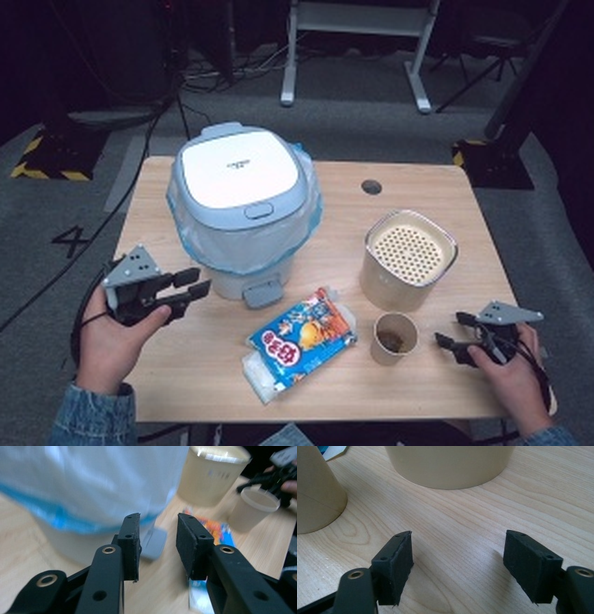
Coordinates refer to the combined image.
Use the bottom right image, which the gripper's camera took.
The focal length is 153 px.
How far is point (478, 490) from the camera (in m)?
0.14
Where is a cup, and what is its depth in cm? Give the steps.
Location: (316, 498)
Endpoints: (322, 456), (322, 528)
Size in pixels = 528 − 456 = 72 px
Physical size ≈ 5.3 cm
Depth = focal length × physical size / size in pixels = 153 × 5.3 / 72 = 11.3 cm
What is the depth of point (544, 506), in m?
0.13
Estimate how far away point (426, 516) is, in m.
0.12
